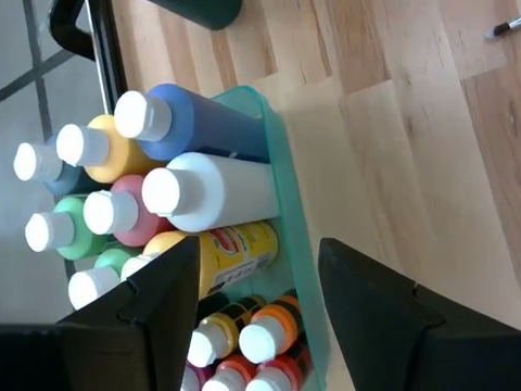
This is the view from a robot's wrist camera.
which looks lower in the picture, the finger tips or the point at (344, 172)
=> The finger tips
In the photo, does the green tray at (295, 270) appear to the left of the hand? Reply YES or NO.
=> NO
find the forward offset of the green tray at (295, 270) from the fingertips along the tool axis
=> 13.6 cm
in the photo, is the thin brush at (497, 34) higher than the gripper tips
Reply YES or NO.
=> YES
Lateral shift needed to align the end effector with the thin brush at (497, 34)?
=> Right by 18.2 cm
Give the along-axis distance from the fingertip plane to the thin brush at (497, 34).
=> 18.0 cm
